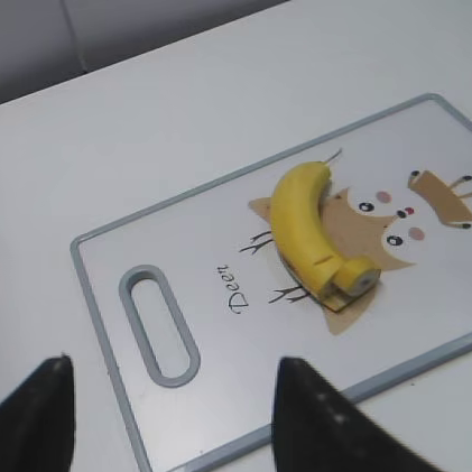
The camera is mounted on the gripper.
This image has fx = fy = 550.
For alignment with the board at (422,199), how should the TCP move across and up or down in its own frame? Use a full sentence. The sideways and vertical offset from the gripper's axis to the board at (422,199) is 20.0 cm right and 4.0 cm down.
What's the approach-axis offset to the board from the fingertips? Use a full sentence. For the fingertips to be even with the board, the arm must advance 32.3 cm.
